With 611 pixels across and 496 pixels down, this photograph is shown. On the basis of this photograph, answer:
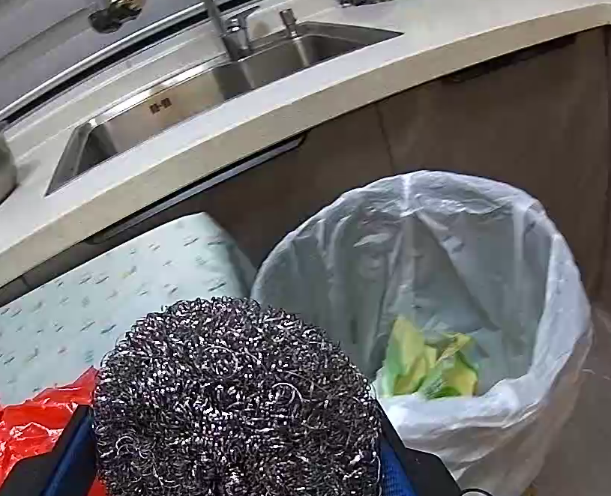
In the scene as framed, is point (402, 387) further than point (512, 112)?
No

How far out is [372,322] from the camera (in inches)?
19.12

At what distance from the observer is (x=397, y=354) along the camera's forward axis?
425 mm

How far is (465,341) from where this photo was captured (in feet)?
1.543

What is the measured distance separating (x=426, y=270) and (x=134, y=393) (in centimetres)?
39.1

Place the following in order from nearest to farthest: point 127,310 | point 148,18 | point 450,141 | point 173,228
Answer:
point 127,310 → point 173,228 → point 450,141 → point 148,18

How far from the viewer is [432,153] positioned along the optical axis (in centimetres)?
63.5

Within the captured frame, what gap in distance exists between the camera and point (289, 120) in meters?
0.526

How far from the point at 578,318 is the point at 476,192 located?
0.509 ft

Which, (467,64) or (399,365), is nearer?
(399,365)

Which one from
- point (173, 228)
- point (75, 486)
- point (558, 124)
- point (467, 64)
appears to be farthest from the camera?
point (558, 124)

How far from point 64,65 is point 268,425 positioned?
1.086 metres

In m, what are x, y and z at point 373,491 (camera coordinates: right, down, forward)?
(0.017, 0.052, 0.091)

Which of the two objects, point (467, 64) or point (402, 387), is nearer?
point (402, 387)

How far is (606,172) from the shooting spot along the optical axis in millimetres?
798

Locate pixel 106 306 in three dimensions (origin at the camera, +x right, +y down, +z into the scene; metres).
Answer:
(-0.192, 0.055, 0.418)

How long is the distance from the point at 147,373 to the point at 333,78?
509mm

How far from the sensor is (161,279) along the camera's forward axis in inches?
16.68

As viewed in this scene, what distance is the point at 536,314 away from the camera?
1.124 ft

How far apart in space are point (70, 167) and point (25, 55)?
443 millimetres

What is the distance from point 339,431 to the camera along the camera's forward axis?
0.303 ft

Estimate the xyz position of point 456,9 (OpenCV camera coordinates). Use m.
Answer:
(0.273, -0.412, 0.700)

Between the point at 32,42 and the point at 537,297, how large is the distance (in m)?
1.075
